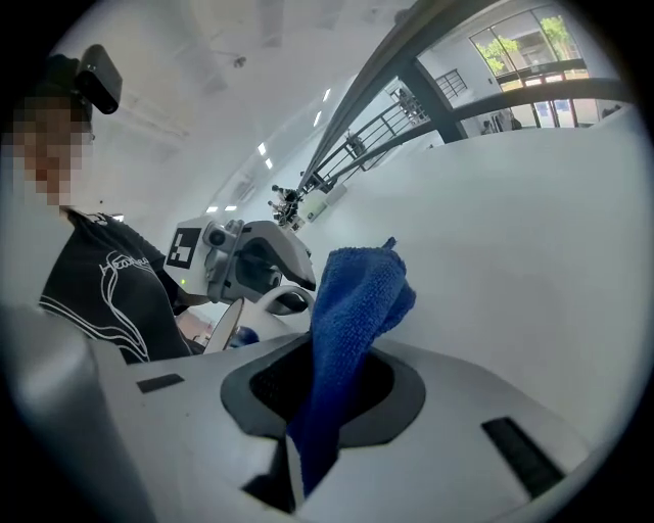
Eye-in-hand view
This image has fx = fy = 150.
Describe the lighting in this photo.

Bright indoor lighting

How much distance separates the camera from the surface at 358,297? [mm] Answer in JSON.

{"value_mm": 80}

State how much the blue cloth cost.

Can't tell from the photo

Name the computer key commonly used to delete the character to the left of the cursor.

Backspace

Looking at this photo, would you say the surface at 468,277 is nearer to the camera than the surface at 324,148? Answer in JSON.

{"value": true}

How far are the blue cloth at 352,306 and the surface at 231,260 from each other? [mm] Answer in JSON.

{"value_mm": 149}

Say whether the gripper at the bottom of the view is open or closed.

It appears to be closed on the blue cloth.

Report the depth value at the blue cloth at 352,306. [mm] Answer in JSON.

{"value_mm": 78}

